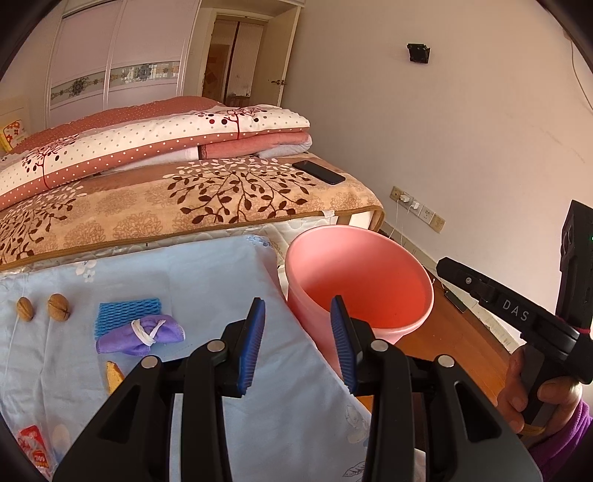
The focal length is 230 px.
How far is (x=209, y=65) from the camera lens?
7.760 ft

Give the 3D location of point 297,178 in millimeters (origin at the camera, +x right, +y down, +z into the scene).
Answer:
(1, -177, 590)

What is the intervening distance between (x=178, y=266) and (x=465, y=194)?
130.5 centimetres

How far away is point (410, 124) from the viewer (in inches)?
45.14

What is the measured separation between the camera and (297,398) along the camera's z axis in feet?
0.590

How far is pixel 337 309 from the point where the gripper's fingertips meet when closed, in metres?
0.032

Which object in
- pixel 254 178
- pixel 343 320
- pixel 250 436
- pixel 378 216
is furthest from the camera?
pixel 378 216

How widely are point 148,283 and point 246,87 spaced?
3.620 metres

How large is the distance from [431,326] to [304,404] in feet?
3.119

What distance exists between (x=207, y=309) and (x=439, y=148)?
1.355 m

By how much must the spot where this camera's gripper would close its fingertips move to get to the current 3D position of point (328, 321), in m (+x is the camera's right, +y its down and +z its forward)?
(0.034, 0.046, 0.098)

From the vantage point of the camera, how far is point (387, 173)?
1398mm

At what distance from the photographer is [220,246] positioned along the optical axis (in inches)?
12.98

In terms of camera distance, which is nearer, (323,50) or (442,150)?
(442,150)

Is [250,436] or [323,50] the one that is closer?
[250,436]

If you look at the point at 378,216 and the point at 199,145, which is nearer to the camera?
the point at 199,145

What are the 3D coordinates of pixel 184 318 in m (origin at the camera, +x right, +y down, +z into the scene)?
(-0.130, 0.085, 0.232)

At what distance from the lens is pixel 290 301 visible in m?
0.286

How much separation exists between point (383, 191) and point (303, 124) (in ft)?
3.231

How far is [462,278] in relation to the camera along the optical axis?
0.146m

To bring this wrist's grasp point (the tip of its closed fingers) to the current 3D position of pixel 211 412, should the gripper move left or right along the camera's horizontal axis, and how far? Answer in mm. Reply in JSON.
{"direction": "left", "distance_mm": 23}

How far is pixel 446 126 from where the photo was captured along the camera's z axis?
95.2cm

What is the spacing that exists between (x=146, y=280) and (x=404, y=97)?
1.572 m

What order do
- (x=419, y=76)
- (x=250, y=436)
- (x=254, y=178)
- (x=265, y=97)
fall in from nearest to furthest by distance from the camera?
(x=250, y=436) → (x=254, y=178) → (x=419, y=76) → (x=265, y=97)

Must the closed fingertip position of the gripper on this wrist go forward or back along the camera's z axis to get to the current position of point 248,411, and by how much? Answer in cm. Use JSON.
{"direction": "forward", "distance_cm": 3.3}

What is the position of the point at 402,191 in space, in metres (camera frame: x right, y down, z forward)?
(0.674, -0.337, 1.324)

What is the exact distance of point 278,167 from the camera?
629mm
